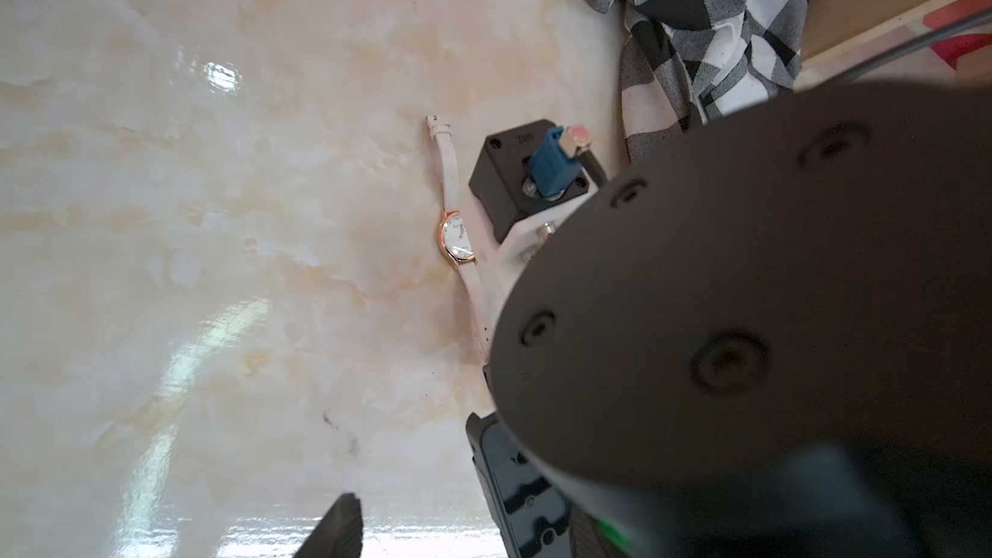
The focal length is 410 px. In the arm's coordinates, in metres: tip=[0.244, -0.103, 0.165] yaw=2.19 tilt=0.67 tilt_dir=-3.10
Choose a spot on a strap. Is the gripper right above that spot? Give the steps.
Strap: pixel (438, 129)
Where the gripper would land: (367, 397)
Offset right in the picture ≈ 0.040 m
Offset up in the picture ≈ 0.153 m
Picture right, in the arm's axes = (cos(yaw), sin(yaw)) = (cos(2.19), sin(2.19)) = (-0.580, 0.814)
Picture up, in the arm's axes = (-sin(yaw), cos(yaw)) = (-0.814, -0.580)
Move = offset right × picture right + offset up × picture up = 0.040 × (-0.580, 0.814) + 0.153 × (-0.814, -0.580) = (-0.148, -0.056) m
New position = tip + move = (0.244, -0.103) + (-0.148, -0.056) = (0.096, -0.159) m
Length of the move = √((-0.148)² + (-0.056)²) = 0.158 m
Lined up (within 0.02 m)? 0.158 ≥ 0.02, so no
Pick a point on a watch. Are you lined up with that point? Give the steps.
Watch: pixel (451, 227)
Where the gripper would land: (367, 397)
Offset right in the picture ≈ 0.049 m
Offset up in the picture ≈ 0.096 m
Picture right, in the arm's axes = (cos(yaw), sin(yaw)) = (cos(2.19), sin(2.19)) = (-0.580, 0.814)
Picture up, in the arm's axes = (-sin(yaw), cos(yaw)) = (-0.814, -0.580)
Move = offset right × picture right + offset up × picture up = 0.049 × (-0.580, 0.814) + 0.096 × (-0.814, -0.580) = (-0.107, -0.016) m
New position = tip + move = (0.244, -0.103) + (-0.107, -0.016) = (0.137, -0.119) m
Length of the move = √((-0.107)² + (-0.016)²) = 0.108 m
Lined up (within 0.02 m)? 0.108 ≥ 0.02, so no
